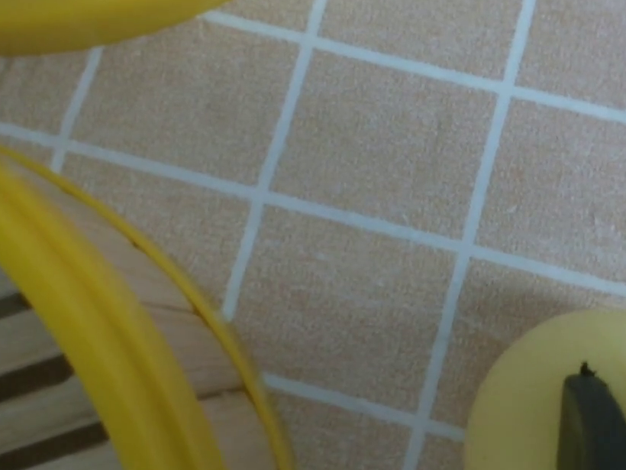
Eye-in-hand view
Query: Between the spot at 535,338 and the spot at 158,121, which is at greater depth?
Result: The spot at 158,121.
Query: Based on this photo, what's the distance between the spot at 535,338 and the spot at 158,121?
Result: Around 9.5 cm.
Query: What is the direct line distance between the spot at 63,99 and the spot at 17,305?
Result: Around 5.4 cm.
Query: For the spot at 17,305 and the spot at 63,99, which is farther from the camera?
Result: The spot at 63,99.
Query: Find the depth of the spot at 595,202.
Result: Around 14.4 cm.
